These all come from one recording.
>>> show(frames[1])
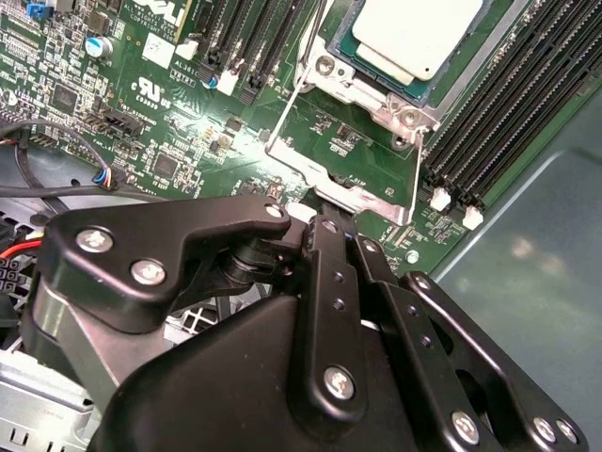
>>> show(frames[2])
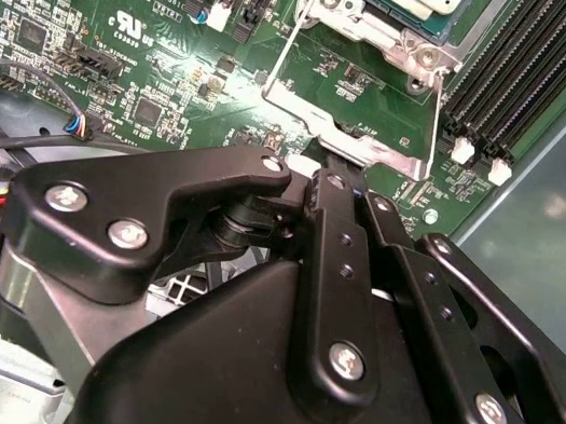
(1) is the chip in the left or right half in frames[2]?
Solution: left
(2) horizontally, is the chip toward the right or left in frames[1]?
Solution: left
